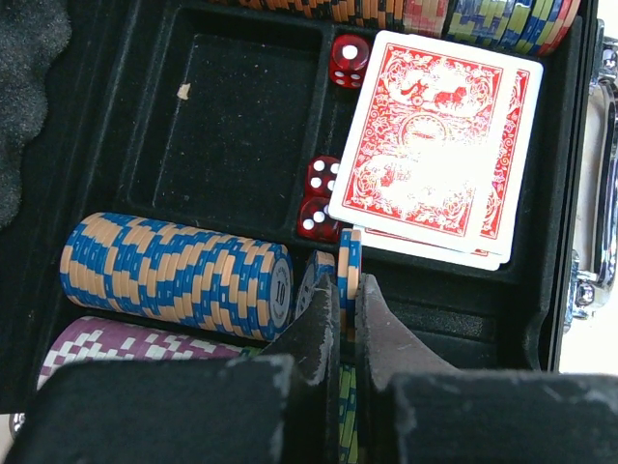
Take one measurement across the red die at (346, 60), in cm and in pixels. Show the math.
Physical size ≈ 1.7 cm
Edges: (330, 58), (366, 64)
Size in the image = √((366 − 330)² + (64 − 58)²) = 36 px
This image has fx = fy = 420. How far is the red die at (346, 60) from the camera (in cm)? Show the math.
Depth = focal length × physical size ÷ size in the image = 420 × 1.7 ÷ 36 = 19.8 cm
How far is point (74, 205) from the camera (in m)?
0.163
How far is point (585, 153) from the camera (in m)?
0.209
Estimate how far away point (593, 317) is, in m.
0.198
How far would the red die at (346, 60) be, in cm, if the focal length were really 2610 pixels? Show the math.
Depth = focal length × physical size ÷ size in the image = 2610 × 1.7 ÷ 36 = 123.2 cm
